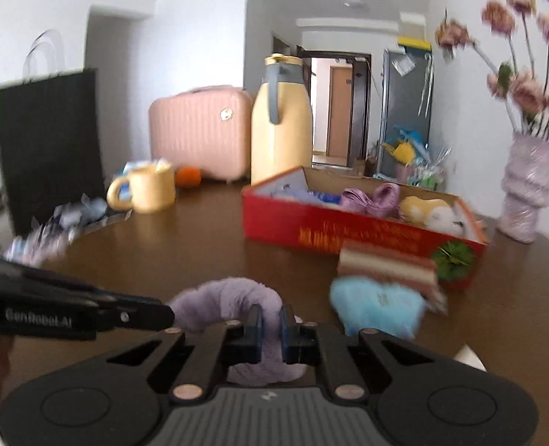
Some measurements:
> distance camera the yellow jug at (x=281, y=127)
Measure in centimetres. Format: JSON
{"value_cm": 54.1}
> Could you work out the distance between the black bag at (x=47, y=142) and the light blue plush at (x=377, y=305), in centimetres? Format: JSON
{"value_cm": 64.0}
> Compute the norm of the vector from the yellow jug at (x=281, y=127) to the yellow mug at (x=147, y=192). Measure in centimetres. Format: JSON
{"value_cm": 29.5}
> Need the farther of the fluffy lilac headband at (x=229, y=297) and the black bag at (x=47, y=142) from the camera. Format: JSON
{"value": "black bag"}
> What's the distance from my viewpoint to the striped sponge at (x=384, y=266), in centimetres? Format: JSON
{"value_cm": 24.5}
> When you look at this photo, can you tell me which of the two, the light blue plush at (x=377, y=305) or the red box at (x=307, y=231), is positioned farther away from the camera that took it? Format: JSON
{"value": "red box"}
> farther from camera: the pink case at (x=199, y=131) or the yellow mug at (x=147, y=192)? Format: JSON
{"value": "pink case"}
